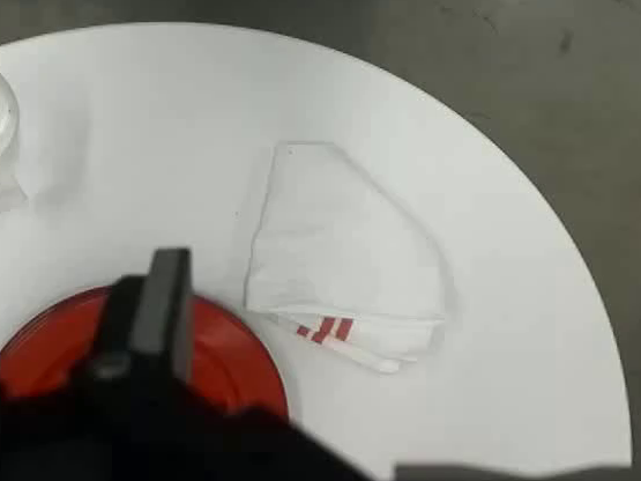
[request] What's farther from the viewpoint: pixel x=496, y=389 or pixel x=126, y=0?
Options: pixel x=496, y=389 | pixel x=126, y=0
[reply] pixel x=126, y=0
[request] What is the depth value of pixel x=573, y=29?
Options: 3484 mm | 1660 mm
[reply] 1660 mm
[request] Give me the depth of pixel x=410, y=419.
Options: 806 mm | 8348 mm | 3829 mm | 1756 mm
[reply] 806 mm
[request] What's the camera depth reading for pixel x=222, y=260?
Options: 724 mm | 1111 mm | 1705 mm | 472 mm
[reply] 724 mm
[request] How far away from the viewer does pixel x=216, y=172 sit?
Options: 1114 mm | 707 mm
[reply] 707 mm
